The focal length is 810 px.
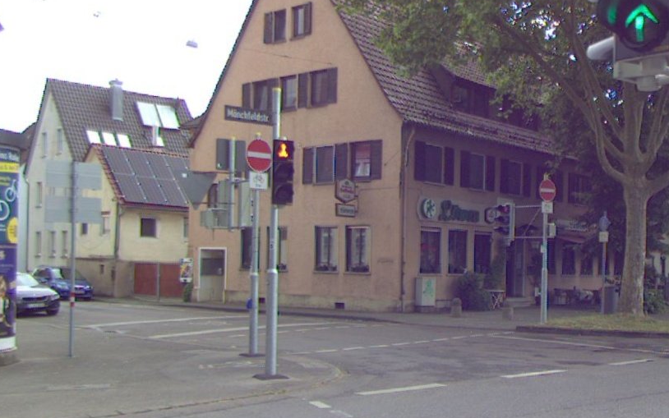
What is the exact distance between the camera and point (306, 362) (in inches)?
518

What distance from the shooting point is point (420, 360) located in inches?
545

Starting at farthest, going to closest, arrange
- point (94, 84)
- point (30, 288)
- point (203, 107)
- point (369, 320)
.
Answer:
point (94, 84)
point (203, 107)
point (30, 288)
point (369, 320)

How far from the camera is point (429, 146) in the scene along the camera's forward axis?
97.8 feet

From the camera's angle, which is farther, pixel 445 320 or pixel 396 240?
pixel 396 240

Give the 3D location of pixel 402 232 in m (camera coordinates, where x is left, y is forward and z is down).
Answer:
(-2.43, 28.35, 0.80)

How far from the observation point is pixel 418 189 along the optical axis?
29.0m

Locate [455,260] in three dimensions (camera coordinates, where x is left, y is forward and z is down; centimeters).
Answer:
(-464, 3039, 189)

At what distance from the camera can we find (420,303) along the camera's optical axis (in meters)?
28.5

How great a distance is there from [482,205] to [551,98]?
4782 millimetres

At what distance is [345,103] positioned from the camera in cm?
3017

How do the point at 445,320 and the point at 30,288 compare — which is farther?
the point at 30,288

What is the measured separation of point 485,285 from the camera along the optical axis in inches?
1164

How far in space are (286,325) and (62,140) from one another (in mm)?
32448

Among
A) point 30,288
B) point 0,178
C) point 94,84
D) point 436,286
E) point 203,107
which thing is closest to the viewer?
point 0,178

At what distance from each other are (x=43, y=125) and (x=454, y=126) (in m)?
31.0

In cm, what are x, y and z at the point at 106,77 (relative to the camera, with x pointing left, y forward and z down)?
(1349, 5226, -754)

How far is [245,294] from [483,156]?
36.3 ft

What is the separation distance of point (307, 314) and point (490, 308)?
21.5 ft

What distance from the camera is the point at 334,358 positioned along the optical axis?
1416cm

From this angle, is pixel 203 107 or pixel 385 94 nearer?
pixel 385 94

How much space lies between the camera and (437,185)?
97.8ft

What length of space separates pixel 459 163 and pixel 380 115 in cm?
398
